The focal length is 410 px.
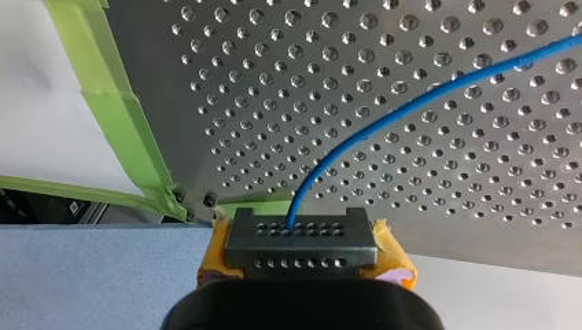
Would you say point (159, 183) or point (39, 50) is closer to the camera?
point (39, 50)

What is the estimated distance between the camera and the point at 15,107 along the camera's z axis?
1.106ft

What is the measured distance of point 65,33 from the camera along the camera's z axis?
0.266m

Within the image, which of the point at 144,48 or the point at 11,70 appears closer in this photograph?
the point at 144,48

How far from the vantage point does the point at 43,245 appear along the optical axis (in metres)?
0.431

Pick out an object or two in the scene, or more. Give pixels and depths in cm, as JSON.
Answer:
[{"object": "perforated table", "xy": [412, 41], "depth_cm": 22.0}]

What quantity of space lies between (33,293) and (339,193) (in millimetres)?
392

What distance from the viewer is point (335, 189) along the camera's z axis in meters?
0.327

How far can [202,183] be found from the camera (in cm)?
35.9

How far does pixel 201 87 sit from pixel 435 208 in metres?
0.195

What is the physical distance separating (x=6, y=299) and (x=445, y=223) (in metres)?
0.499

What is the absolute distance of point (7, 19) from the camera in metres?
0.268

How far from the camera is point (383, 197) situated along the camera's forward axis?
1.060 feet

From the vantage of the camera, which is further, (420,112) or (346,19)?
(420,112)

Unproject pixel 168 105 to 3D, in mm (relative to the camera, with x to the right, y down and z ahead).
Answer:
(-89, -51, 296)

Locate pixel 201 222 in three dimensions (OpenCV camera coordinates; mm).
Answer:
(-91, 45, 409)

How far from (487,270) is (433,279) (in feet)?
0.187

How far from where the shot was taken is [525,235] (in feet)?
1.052
